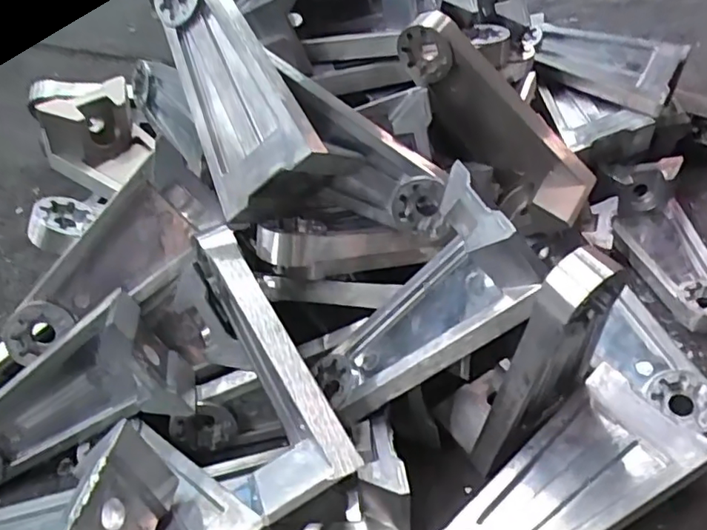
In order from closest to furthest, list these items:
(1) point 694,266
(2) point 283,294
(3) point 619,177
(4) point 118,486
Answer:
(4) point 118,486 < (2) point 283,294 < (1) point 694,266 < (3) point 619,177

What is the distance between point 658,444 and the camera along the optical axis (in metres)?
0.187

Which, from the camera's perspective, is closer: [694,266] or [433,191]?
[433,191]

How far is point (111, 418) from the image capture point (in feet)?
0.735

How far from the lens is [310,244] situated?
202 mm

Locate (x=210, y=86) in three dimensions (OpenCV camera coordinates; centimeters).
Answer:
(-5.0, -6.2, 20.7)

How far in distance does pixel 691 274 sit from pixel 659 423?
10.8 cm

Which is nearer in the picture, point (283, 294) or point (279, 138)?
point (279, 138)

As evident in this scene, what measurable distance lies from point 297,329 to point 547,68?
0.193 m

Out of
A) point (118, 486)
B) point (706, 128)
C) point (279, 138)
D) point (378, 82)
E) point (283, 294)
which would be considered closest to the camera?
point (118, 486)

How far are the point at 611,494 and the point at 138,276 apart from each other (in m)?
0.182

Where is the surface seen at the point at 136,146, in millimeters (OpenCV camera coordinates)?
(-104, -57, 285)

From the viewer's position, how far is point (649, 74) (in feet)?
0.964

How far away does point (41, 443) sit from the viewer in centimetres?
22.1

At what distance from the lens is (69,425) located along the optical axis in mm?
223

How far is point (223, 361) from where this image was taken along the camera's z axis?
0.217 m

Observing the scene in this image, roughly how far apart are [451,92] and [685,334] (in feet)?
0.476

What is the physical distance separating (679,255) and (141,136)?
0.265 metres

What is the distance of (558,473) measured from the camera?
0.626 ft

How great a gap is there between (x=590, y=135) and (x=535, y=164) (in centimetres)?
7.0

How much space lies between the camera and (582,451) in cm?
19.3

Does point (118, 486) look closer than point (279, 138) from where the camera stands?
Yes

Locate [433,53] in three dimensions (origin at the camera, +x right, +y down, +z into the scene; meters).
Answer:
(0.031, -0.083, 0.233)
